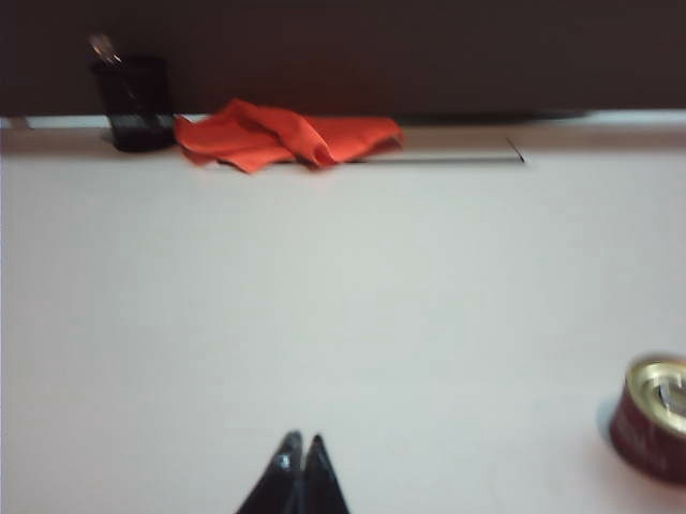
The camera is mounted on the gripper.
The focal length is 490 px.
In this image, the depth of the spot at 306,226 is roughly 18.3 in.
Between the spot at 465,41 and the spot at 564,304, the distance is 16.0 in.
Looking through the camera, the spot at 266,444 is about 10.4 in away.
